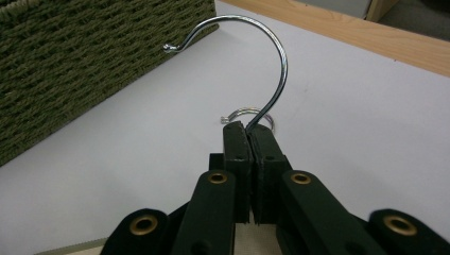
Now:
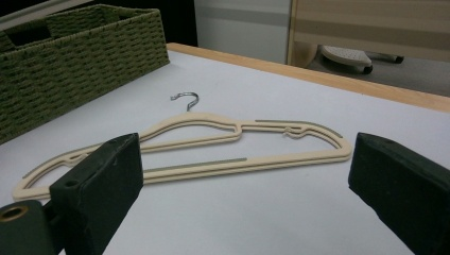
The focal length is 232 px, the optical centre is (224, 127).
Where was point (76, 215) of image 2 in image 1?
on the gripper
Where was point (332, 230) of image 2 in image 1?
out of view
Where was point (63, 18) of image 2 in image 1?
out of view
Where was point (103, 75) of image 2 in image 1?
[108, 65]
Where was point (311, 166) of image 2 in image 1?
out of view
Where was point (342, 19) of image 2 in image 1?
out of view
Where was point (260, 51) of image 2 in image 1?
out of view
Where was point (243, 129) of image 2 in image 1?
out of view
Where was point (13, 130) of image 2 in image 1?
out of view
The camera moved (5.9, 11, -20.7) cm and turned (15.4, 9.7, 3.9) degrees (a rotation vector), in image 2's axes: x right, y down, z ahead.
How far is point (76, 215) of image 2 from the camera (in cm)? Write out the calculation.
Match in image 1: it moves with the camera, so can't triangulate
Depth ≈ 5.9 cm
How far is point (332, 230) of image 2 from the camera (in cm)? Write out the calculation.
Match in image 1: out of view, so can't triangulate
Depth ≈ 21.4 cm
